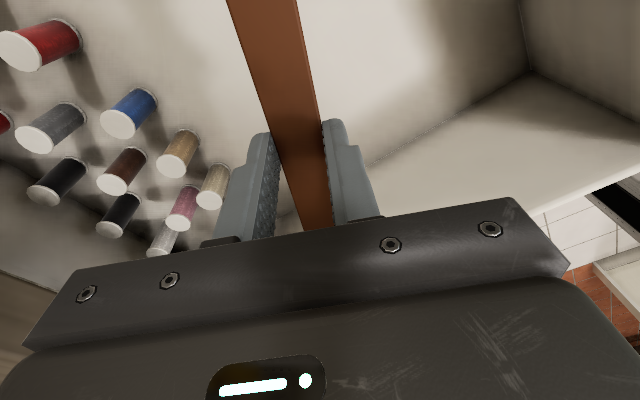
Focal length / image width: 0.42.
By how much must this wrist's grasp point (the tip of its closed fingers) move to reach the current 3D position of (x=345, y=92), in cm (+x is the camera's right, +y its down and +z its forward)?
(3.3, -6.7, 10.7)

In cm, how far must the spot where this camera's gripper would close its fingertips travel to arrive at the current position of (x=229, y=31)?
13.7

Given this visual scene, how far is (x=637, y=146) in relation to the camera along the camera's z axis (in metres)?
0.166

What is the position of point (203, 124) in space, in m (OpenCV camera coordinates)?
(-0.110, -0.072, 0.268)

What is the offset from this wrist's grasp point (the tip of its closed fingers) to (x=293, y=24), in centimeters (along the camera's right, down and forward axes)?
(0.0, -3.9, -3.8)

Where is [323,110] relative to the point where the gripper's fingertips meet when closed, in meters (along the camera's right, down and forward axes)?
(0.014, -0.054, 0.117)

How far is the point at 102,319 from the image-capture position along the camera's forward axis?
0.060 m

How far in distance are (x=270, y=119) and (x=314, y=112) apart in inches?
0.84

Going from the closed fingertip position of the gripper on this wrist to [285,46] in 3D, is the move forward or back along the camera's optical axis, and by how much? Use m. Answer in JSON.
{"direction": "back", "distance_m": 0.033}

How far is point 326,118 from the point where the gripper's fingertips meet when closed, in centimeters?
13.2

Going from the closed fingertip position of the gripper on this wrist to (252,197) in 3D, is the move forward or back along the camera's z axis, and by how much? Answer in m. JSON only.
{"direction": "back", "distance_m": 0.045}

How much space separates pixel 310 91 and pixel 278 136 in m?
0.028

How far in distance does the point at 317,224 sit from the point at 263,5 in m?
0.120

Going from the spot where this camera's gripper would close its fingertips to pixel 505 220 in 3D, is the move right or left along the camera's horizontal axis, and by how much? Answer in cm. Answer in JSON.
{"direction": "right", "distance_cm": 5.0}

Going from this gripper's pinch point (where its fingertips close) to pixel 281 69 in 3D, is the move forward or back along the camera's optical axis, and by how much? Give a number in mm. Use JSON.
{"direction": "back", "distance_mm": 28}

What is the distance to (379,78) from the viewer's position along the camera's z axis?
25.0cm

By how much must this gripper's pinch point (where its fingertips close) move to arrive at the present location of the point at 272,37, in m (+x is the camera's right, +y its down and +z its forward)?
(-0.009, -0.035, -0.036)

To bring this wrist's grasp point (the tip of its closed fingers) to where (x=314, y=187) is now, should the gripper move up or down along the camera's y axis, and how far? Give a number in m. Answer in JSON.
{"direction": "down", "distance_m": 0.023}

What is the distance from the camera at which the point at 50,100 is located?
246mm

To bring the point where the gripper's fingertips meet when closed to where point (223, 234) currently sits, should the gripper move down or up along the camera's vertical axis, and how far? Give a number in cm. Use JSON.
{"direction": "down", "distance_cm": 4.1}
